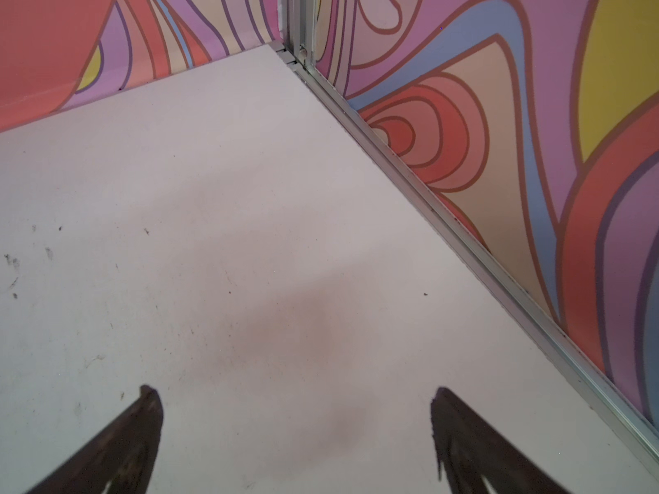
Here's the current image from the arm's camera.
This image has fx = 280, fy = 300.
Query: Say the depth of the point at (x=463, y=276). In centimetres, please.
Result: 22.0 centimetres.
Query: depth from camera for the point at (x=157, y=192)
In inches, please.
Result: 8.9 inches.
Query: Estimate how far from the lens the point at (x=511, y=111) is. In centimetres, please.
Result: 21.5 centimetres.
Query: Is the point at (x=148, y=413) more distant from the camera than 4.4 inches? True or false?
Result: False.
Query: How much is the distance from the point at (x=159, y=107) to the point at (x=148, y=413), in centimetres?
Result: 29.7 centimetres.
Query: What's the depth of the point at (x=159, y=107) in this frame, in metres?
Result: 0.273 metres.
